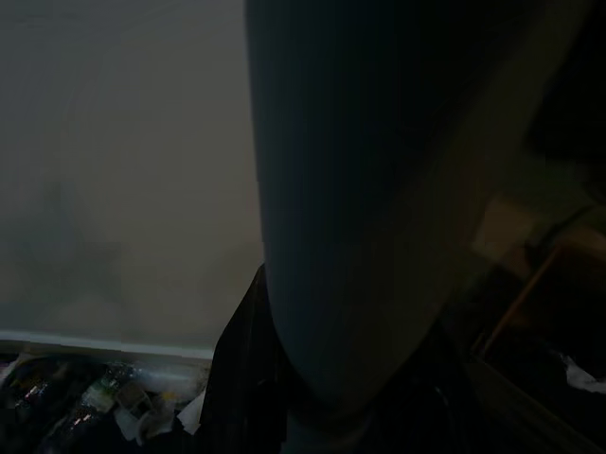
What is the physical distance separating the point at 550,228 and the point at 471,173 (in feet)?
2.965

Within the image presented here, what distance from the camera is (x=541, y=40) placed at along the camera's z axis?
0.125 feet

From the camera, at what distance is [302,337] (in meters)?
0.061

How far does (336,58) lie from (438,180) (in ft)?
0.062

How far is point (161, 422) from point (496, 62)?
62.4cm

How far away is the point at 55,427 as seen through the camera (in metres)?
0.549

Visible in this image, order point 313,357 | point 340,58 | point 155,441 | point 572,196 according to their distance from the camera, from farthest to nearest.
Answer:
point 572,196 → point 155,441 → point 313,357 → point 340,58

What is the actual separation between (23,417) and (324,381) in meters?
0.687

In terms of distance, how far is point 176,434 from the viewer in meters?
0.537

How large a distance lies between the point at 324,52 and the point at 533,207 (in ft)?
2.858

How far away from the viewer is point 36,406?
0.558 m

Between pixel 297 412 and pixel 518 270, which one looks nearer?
pixel 297 412

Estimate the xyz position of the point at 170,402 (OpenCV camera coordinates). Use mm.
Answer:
(-197, 256, 549)

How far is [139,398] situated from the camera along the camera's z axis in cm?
55.7

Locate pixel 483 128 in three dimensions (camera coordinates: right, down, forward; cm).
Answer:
(2.0, -1.1, 4.3)

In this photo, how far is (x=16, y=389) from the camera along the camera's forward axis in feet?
1.846

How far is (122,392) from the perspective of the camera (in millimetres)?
561

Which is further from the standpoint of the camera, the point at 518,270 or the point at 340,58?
the point at 518,270

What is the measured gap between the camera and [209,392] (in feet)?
0.216

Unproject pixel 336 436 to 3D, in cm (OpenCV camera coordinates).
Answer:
(0.7, 4.4, 7.8)

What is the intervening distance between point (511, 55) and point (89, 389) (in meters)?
0.686

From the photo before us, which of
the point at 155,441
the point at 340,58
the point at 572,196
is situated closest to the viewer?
the point at 340,58
